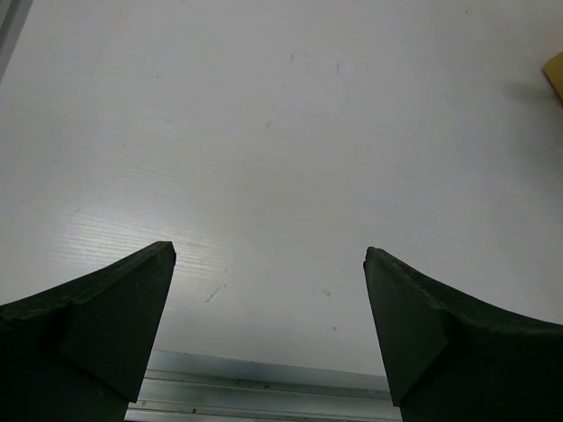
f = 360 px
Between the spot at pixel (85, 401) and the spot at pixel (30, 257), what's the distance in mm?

~326 mm

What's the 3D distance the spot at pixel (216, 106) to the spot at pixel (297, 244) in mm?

~189 mm

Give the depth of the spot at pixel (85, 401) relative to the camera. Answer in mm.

~84 mm

